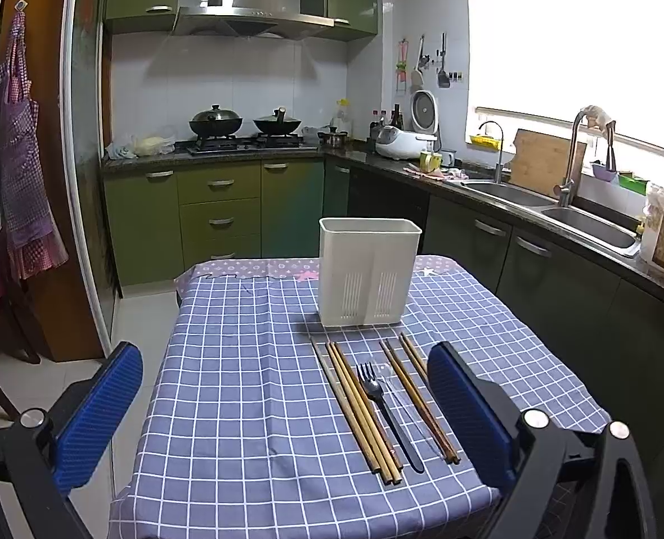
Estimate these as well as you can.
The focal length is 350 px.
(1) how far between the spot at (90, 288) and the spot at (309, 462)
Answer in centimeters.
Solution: 122.4 centimeters
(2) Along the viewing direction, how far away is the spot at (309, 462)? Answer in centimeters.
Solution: 31.2 centimeters
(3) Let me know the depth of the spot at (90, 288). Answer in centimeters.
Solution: 111.6 centimeters
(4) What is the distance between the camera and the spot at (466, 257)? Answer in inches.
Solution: 47.4 inches
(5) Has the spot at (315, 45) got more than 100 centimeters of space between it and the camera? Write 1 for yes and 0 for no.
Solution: 1
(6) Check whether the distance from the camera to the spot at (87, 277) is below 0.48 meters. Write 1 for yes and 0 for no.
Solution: 0
